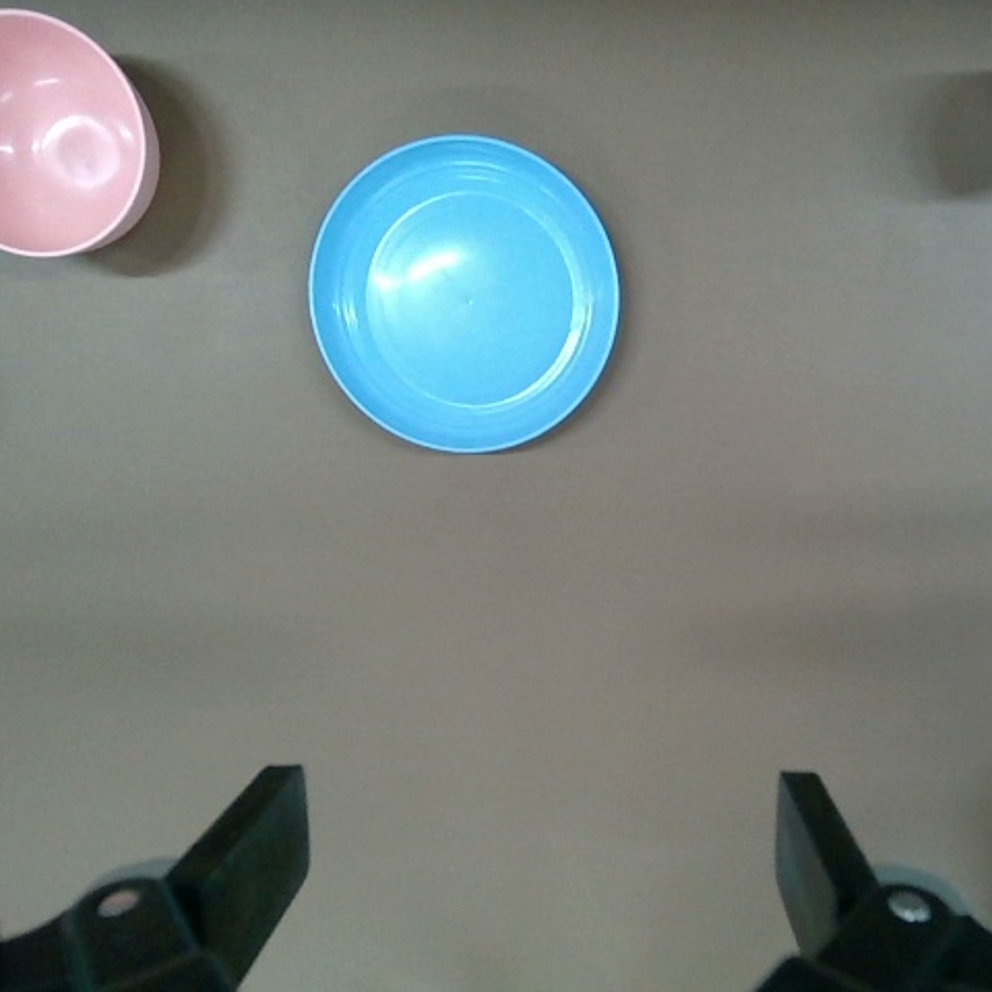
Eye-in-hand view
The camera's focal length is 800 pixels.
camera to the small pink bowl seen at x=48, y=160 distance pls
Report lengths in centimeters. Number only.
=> 50.5
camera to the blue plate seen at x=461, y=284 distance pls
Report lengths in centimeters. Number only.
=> 52.7
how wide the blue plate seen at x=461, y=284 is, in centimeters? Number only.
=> 19.8
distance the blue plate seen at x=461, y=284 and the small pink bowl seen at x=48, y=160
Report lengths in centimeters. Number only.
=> 27.1
